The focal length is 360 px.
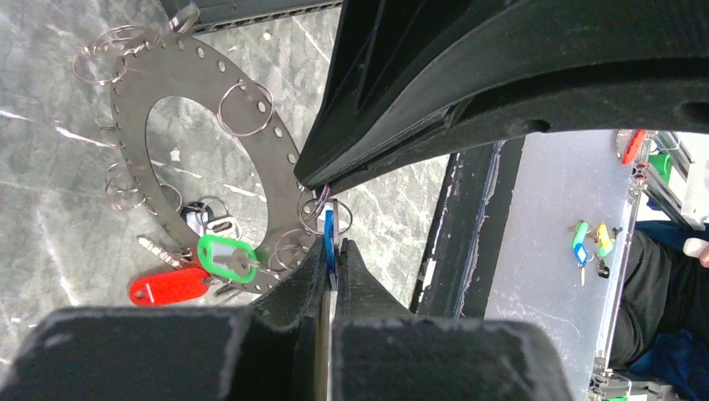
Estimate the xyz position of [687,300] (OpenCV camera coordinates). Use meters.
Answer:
(0.816, 0.238, 0.873)

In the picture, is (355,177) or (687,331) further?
(687,331)

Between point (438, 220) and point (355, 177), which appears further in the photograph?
point (438, 220)

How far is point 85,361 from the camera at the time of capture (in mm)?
31

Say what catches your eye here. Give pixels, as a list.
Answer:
- blue key (328,226)

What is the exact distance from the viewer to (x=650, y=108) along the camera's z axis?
0.07m

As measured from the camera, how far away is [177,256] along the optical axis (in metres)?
0.24

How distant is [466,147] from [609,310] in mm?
773

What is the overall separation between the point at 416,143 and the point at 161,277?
8.03 inches

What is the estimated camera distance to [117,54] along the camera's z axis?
0.713 ft

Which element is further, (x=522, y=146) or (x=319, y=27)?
(x=522, y=146)

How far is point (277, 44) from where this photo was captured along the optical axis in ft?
0.90

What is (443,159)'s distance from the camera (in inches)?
15.34

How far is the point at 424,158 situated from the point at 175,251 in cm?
20.0

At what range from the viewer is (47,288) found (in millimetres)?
206

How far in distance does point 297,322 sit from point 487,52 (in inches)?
2.47

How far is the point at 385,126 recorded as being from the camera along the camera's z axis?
0.10 meters

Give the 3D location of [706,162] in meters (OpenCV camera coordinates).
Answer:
(0.858, -0.098, 0.868)
